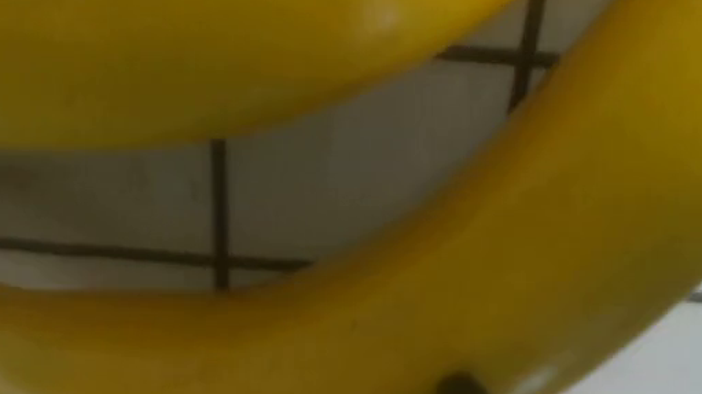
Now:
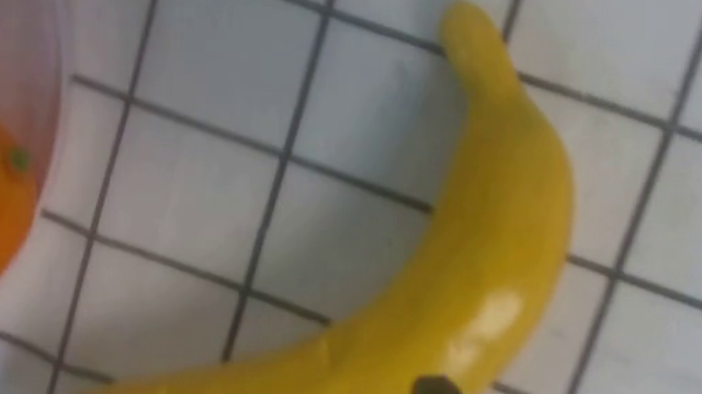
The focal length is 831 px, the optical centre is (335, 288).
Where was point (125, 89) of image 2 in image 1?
out of view
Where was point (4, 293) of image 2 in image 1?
out of view
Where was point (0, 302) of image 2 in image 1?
out of view
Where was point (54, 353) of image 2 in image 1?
out of view
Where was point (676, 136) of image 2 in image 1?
out of view
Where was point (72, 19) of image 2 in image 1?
out of view
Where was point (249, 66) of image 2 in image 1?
out of view
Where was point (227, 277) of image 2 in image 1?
out of view
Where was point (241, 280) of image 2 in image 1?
out of view
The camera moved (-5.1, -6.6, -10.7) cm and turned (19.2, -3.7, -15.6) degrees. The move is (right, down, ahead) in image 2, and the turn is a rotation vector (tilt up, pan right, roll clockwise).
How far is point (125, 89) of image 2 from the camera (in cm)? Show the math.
Same point in image 1: out of view, so can't triangulate
Depth by eye ≈ 26.7 cm
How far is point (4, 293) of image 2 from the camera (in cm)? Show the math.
Same point in image 1: out of view, so can't triangulate
Depth by eye ≈ 27.9 cm
